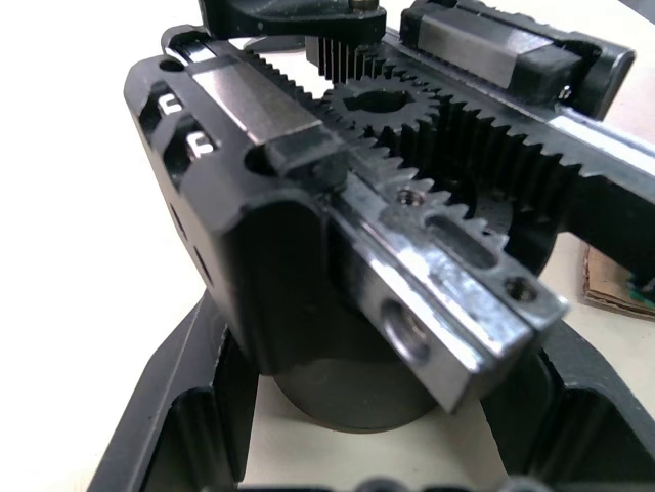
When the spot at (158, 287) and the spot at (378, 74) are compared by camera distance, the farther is the spot at (158, 287).
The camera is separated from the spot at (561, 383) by 5.9 cm.
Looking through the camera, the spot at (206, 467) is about 6.3 cm away.
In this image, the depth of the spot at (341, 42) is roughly 7.1 cm.
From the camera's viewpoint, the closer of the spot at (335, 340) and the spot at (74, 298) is the spot at (335, 340).
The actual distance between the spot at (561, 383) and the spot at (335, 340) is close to 3.4 cm.
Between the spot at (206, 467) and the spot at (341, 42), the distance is 7.5 cm.
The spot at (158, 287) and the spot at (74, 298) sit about 2.1 cm from each other.
